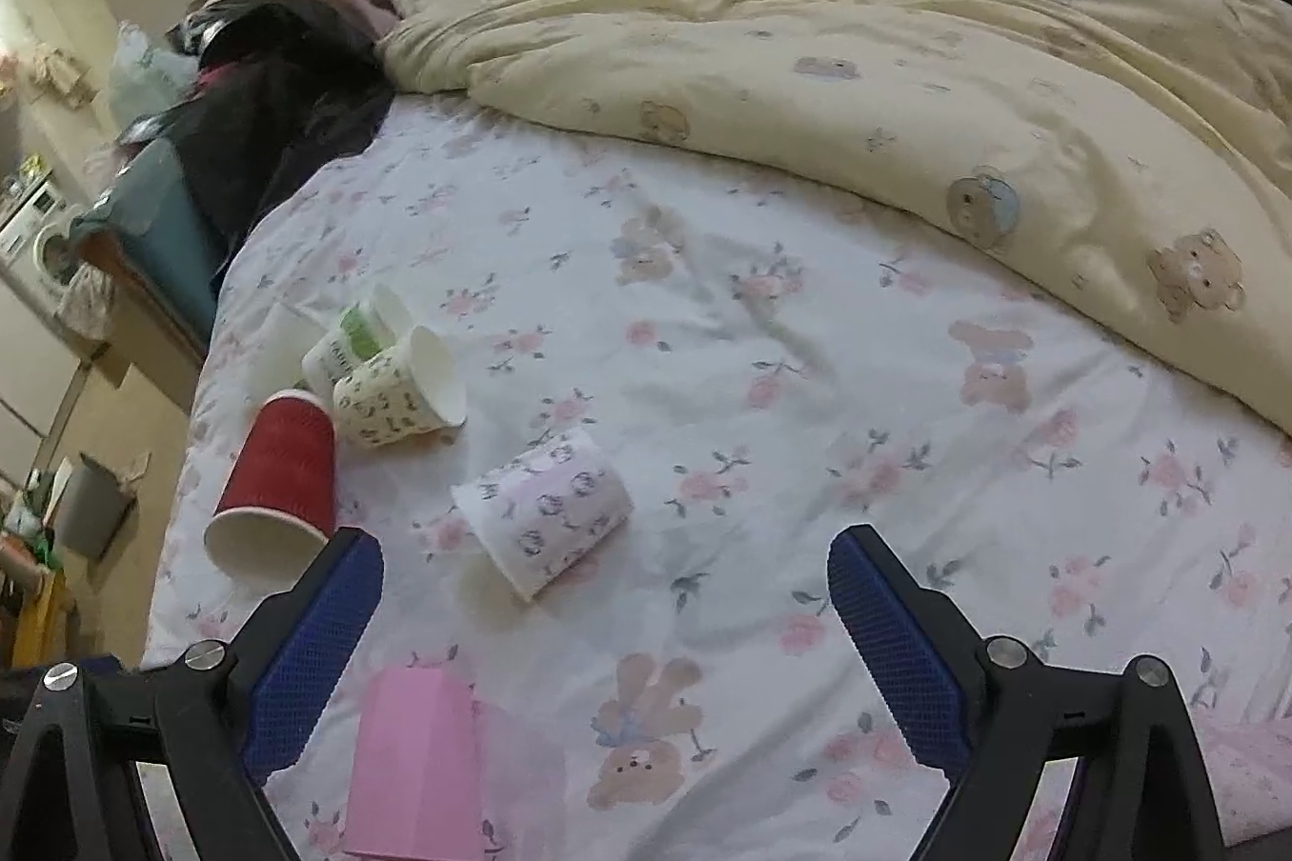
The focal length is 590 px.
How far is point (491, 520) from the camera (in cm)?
25.9
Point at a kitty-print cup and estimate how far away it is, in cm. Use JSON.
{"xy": [540, 512], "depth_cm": 26.4}
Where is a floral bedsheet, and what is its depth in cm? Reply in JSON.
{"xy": [789, 362], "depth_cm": 34.3}
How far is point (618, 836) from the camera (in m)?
0.197
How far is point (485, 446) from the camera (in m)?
0.374
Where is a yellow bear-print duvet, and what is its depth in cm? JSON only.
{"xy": [683, 27], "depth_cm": 51.8}
